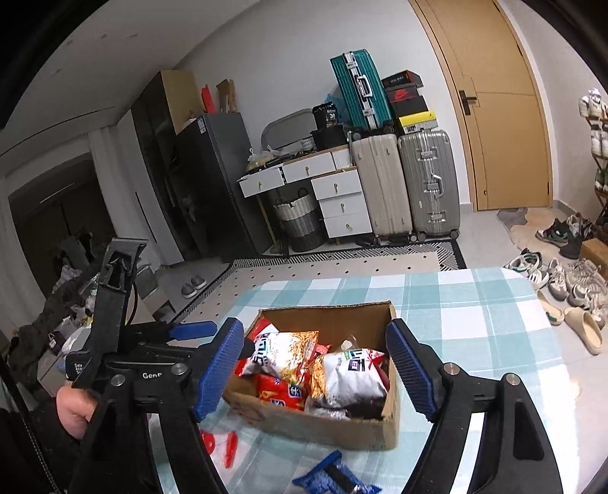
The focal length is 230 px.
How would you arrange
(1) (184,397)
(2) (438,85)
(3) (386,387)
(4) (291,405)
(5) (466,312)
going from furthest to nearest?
(2) (438,85)
(5) (466,312)
(4) (291,405)
(3) (386,387)
(1) (184,397)

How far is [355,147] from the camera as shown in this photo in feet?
4.52

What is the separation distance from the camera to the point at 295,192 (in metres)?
2.16

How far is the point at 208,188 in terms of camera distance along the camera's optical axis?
6.320ft

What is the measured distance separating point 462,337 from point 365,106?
1473 millimetres

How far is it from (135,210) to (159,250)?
28.49 inches

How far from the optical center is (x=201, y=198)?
2.04 m

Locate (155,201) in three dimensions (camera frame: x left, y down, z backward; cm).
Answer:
(201.4, -78.1, -237.0)

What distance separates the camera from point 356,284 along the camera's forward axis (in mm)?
511

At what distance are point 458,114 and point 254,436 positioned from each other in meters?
2.17

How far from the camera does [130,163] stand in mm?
2208

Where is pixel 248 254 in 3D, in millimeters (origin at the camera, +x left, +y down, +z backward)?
(636, -86, -2164)

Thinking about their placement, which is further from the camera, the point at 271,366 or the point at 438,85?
the point at 438,85

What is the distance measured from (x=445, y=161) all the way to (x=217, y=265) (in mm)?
2251

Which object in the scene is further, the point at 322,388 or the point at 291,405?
the point at 291,405

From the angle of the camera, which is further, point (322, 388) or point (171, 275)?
point (171, 275)

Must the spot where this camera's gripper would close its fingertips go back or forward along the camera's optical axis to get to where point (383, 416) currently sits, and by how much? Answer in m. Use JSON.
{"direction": "forward", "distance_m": 0.021}

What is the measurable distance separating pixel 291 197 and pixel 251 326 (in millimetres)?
2020

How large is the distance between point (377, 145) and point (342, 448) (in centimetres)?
150.9

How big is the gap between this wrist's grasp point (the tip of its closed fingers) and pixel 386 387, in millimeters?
103

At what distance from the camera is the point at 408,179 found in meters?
1.36

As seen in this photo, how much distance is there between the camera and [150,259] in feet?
9.28

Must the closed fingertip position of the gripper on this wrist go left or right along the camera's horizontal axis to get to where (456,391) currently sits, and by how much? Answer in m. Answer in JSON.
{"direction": "right", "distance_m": 0.049}

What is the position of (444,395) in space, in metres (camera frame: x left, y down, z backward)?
(-0.047, 0.048, -0.065)

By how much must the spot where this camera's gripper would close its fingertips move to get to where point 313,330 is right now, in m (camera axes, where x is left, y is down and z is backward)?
(0.004, 0.058, -0.195)

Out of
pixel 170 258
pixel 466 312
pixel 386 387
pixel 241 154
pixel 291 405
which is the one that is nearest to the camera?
pixel 386 387

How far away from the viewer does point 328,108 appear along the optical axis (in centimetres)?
133.8
